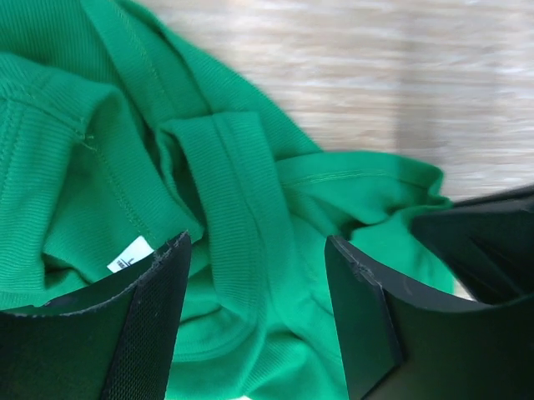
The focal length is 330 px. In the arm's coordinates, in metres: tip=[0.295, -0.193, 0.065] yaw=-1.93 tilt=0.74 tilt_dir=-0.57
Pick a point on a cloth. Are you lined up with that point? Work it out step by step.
Cloth: pixel (134, 137)
Where the gripper would land, going straight down: (254, 232)
Offset right in the picture ≈ -0.057 m
Offset up in the picture ≈ 0.048 m
Picture right, in the arm's axes = (cos(yaw), sin(yaw)) = (cos(-1.93), sin(-1.93)) = (-0.352, -0.936)
Picture up, in the arm's axes = (-sin(yaw), cos(yaw)) = (0.936, -0.352)
Move = offset right × picture right + offset up × picture up = -0.057 × (-0.352, -0.936) + 0.048 × (0.936, -0.352) = (0.065, 0.036) m
New position = tip + move = (0.295, -0.193) + (0.065, 0.036) = (0.360, -0.157) m
Distance to move = √(0.065² + 0.036²) = 0.074 m
Lined up (within 0.02 m)? 0.074 ≥ 0.02, so no
